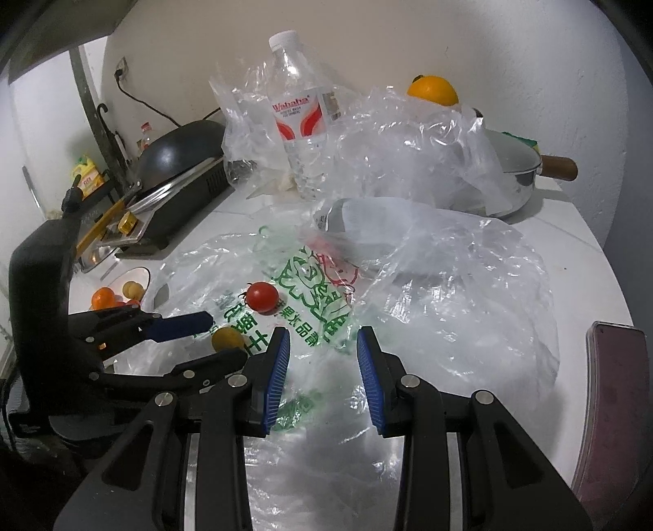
A grasp on the red tomato at column 261, row 295 requires a jaw opening of about 2.8 cm.
Given the red tomato at column 261, row 295 and the small yellow fruit at column 434, row 89, the farther one from the lens is the small yellow fruit.
